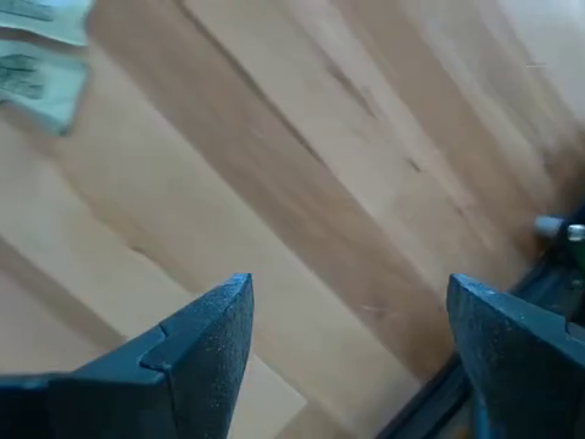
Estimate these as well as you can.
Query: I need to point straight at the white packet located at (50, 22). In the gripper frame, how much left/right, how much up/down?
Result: 0.123 m to the left; 0.076 m up
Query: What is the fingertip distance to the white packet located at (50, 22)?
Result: 0.170 m
